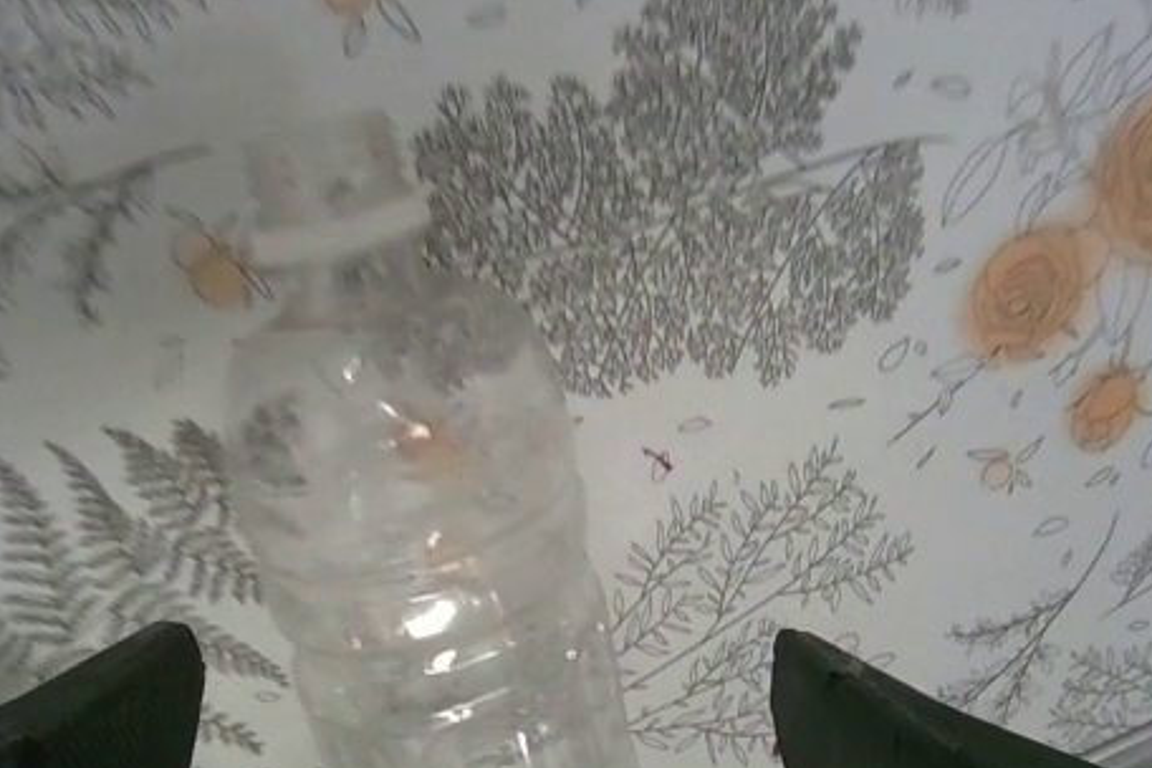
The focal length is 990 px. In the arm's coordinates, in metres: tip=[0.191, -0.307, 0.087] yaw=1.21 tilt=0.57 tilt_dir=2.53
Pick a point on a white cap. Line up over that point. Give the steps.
White cap: at (334, 193)
Going straight down, the gripper lands at: (429, 494)
Error right in the image ≈ -0.018 m
Error up in the image ≈ 0.065 m
Image right, in the arm's axes = (cos(yaw), sin(yaw)) = (cos(1.21), sin(1.21)) = (0.353, 0.936)
Image up, in the arm's axes = (-sin(yaw), cos(yaw)) = (-0.936, 0.353)
Move = error right · image right + error up · image up = -0.018 · (0.353, 0.936) + 0.065 · (-0.936, 0.353) = (-0.067, 0.006) m
Goal = tip + move = (0.191, -0.307) + (-0.067, 0.006) = (0.124, -0.301) m
Length of the move = √((-0.067)² + 0.006²) = 0.067 m
Lined up before the move (within 0.02 m)? 0.067 ≥ 0.02, so no
